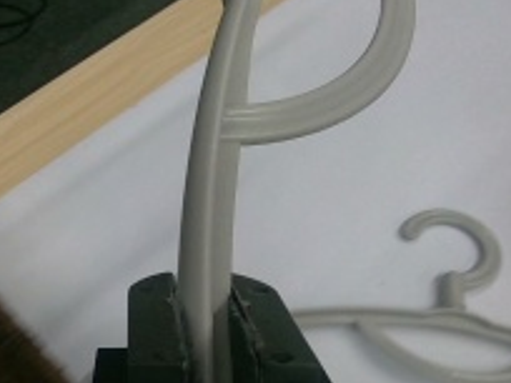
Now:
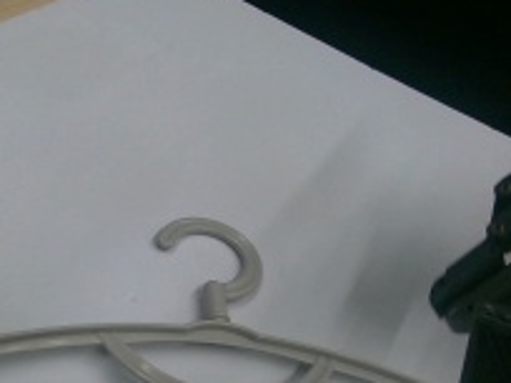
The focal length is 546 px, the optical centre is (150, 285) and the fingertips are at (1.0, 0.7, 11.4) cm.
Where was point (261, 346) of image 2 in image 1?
[494, 333]
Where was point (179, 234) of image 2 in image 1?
[422, 225]
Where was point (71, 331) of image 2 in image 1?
[329, 312]
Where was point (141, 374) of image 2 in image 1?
[384, 348]
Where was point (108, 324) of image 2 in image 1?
[360, 307]
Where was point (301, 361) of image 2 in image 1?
out of view
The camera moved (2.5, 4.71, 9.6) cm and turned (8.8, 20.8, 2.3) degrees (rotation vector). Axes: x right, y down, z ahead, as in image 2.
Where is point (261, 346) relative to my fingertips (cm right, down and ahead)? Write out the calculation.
In image 1: (494, 333)
Lens distortion: small
Corrected for the turn = (494, 333) rotated by (-8.8, -20.8, -2.3) degrees = (267, 399)
Parallax in y = 399 − 346 = 53 px
Pixels from centre = 399 − 285 = 114 px
Depth = (focal length × move down − pixels from centre × move ahead) ÷ parallax = (546 × 4.71 − 114 × 9.6) ÷ 53 = (2571.66 − 1094.4) ÷ 53 = 1477.26 ÷ 53 = 27.9 cm
Right of the camera = (x − centre x) × depth ÷ focal length = (261 − 150) × 27.9 ÷ 546 = 5.7 cm
Down from the camera = (y − centre y) × depth ÷ focal length = (346 − 285) × 27.9 ÷ 546 = 3.1 cm
From the fingertips = (right, down, depth) − fingertips = (5.7, 3.1, 27.9) − (1.0, 0.7, 11.4) = (4.7, 2.4, 16.5) cm
Would closing now pinch that exact spot? no
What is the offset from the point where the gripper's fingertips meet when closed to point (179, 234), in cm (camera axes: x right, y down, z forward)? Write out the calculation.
In image 1: (422, 225)
Lens distortion: small
Corrected for the turn = (422, 225) rotated by (-8.8, -20.8, -2.3) degrees = (203, 306)
Parallax in y = 306 − 234 = 72 px
Pixels from centre = 306 − 285 = 21 px
Depth = (focal length × move down − pixels from centre × move ahead) ÷ parallax = (546 × 4.71 − 21 × 9.6) ÷ 72 = (2571.66 − 201.6) ÷ 72 = 2370.06 ÷ 72 = 32.9 cm
Right of the camera = (x − centre x) × depth ÷ focal length = (179 − 150) × 32.9 ÷ 546 = 1.7 cm
Down from the camera = (y − centre y) × depth ÷ focal length = (234 − 285) × 32.9 ÷ 546 = -3.1 cm
From the fingertips = (right, down, depth) − fingertips = (1.7, -3.1, 32.9) − (1.0, 0.7, 11.4) = (0.7, -3.8, 21.5) cm
Would closing now pinch that exact spot? no
